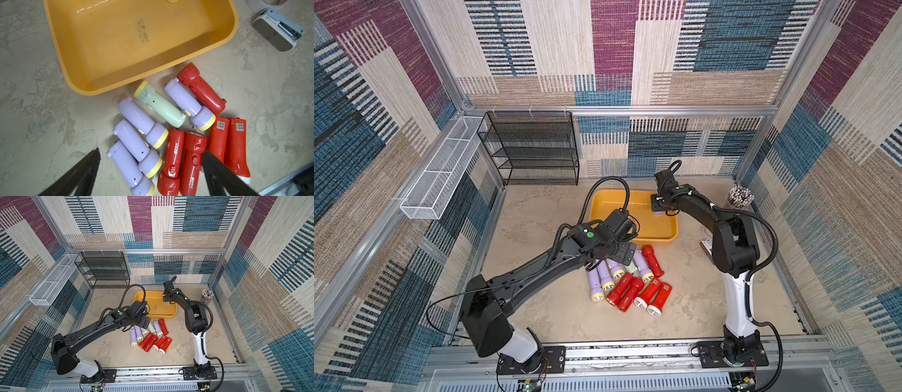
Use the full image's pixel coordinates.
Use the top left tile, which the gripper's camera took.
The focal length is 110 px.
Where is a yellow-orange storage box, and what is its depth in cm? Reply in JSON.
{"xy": [136, 42], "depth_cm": 27.9}
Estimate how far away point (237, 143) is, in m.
0.225
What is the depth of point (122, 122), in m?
0.237
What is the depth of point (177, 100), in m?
0.239
